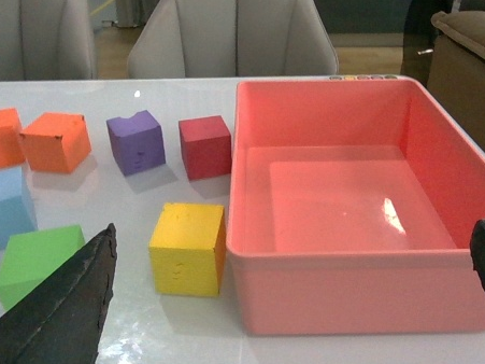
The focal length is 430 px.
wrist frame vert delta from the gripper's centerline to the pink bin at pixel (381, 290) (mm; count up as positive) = -194
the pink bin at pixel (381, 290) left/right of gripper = right
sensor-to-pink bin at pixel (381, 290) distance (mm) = 327
